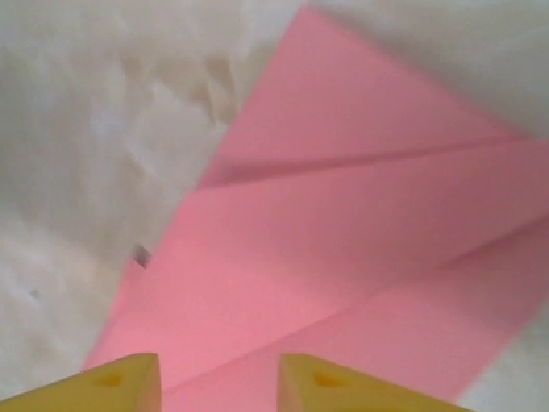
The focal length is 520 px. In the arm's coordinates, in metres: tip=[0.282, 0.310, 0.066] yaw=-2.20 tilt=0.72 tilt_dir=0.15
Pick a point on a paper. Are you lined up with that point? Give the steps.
Paper: pixel (370, 225)
Where the gripper would land if it went straight down: (331, 315)
Error right in the picture ≈ 0.011 m
Error up in the picture ≈ 0.025 m
Picture right, in the arm's axes = (cos(yaw), sin(yaw)) = (cos(-2.20), sin(-2.20)) = (-0.589, -0.808)
Picture up, in the arm's axes = (-sin(yaw), cos(yaw)) = (0.808, -0.589)
Move = error right × picture right + error up × picture up = 0.011 × (-0.589, -0.808) + 0.025 × (0.808, -0.589) = (0.014, -0.024) m
Goal = tip + move = (0.282, 0.310) + (0.014, -0.024) = (0.296, 0.286) m
Distance to move = √(0.014² + (-0.024)²) = 0.028 m
Lined up (within 0.02 m)? 0.028 ≥ 0.02, so no
